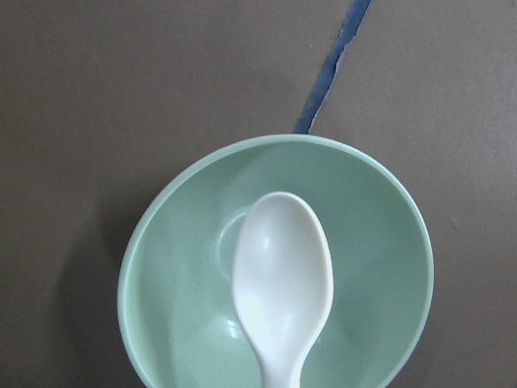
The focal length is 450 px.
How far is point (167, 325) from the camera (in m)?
0.208
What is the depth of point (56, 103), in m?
0.211
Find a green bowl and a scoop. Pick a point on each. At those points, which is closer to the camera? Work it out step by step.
Green bowl: at (187, 348), depth ≈ 21.6 cm
Scoop: at (282, 273), depth ≈ 15.6 cm
Depths: 15.6 < 21.6
Answer: scoop
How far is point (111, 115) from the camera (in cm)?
21.6
